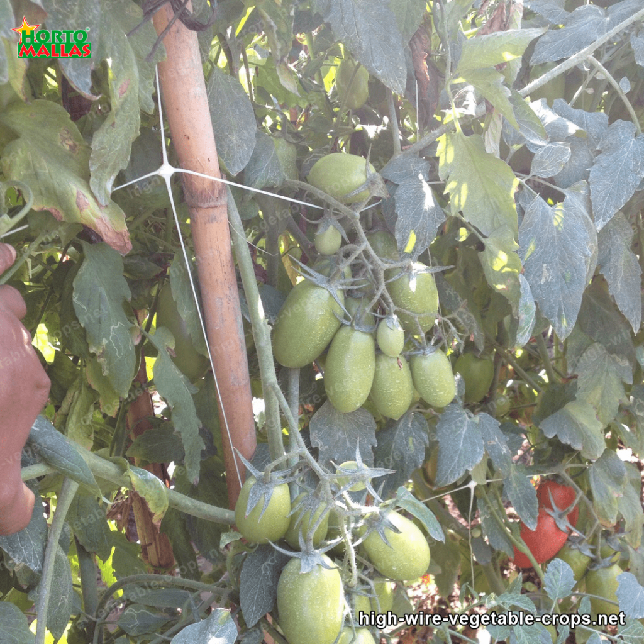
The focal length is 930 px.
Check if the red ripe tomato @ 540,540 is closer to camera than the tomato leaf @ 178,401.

No.

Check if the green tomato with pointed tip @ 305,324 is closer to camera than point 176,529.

Yes.

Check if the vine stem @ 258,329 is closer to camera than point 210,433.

Yes.

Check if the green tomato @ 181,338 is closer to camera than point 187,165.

No.

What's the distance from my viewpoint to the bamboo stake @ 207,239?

The camera is 27.6 inches from the bamboo stake @ 207,239.

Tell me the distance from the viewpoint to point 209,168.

Depth: 26.6 inches.

